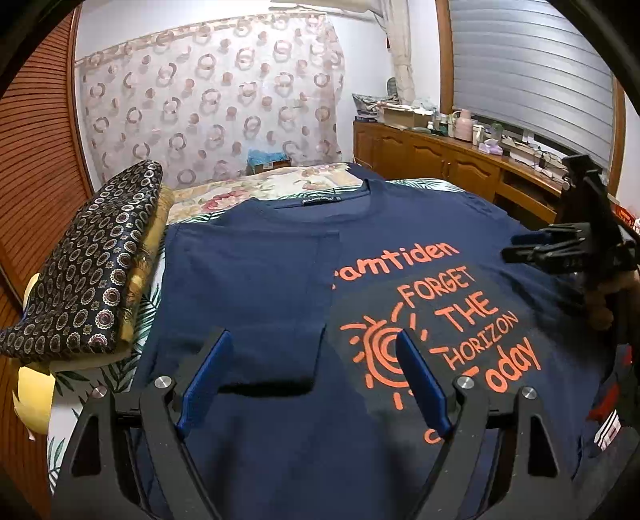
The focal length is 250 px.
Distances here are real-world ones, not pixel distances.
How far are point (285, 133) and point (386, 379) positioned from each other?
2.15 m

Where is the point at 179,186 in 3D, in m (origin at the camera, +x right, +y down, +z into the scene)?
(-1.124, -0.694, 1.769)

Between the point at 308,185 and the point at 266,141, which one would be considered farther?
the point at 266,141

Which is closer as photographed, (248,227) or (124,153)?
(248,227)

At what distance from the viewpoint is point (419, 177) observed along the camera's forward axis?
1604 mm

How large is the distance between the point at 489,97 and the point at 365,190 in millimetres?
1843

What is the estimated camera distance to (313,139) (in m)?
1.99

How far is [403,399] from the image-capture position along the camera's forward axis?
0.14 m

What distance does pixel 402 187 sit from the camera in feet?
1.32

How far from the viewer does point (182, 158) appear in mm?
1659

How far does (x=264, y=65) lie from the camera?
4.803 feet

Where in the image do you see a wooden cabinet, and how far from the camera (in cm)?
[432, 156], 142.5 cm

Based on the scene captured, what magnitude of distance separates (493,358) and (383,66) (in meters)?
2.68

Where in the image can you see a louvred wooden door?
(36,140)

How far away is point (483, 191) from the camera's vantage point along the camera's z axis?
45.76 inches

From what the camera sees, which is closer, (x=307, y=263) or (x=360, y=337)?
(x=360, y=337)

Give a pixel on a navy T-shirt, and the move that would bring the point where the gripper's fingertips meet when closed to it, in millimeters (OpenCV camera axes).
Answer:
(420, 223), offset (148, -98, 185)

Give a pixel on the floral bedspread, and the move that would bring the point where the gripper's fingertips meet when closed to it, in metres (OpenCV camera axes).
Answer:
(279, 184), offset (-0.176, -0.478, 1.102)

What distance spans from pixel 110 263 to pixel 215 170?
6.488 feet

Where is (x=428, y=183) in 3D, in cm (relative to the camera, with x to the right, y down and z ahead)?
(24.1, -18.2, 45.7)

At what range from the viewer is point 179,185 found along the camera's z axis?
1.76 metres
